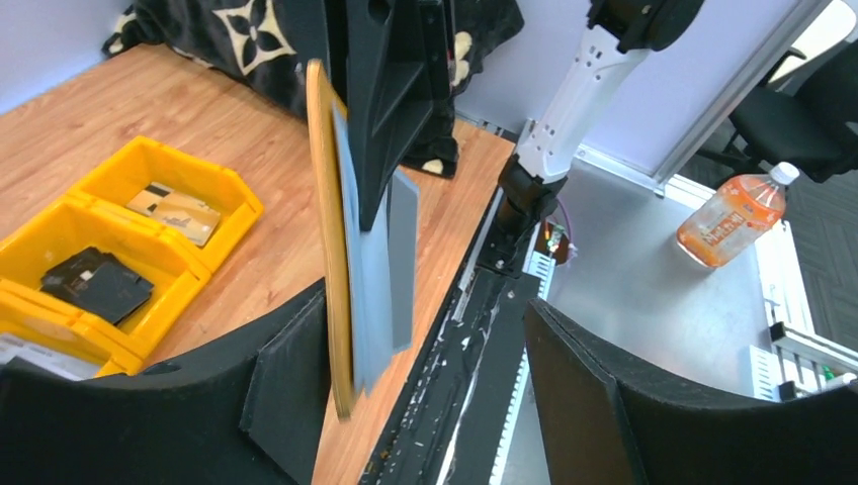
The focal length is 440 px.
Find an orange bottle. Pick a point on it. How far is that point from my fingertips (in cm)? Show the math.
Where the fingertips would meet: at (434, 301), depth ≈ 14.9 cm
Orange bottle: at (746, 206), depth ≈ 66.8 cm
Ahead = object depth - fingertip depth = 66.8 - 14.9 = 51.9 cm
Right of the fingertips ≈ 47.9 cm
Down from the fingertips ≈ -8.1 cm
Total distance = sqrt(ahead^2 + right^2 + down^2) = sqrt(51.9^2 + 47.9^2 + (-8.1)^2) = 71.1 cm
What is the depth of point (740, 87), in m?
0.712
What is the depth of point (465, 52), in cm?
70.2
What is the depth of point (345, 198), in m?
0.136
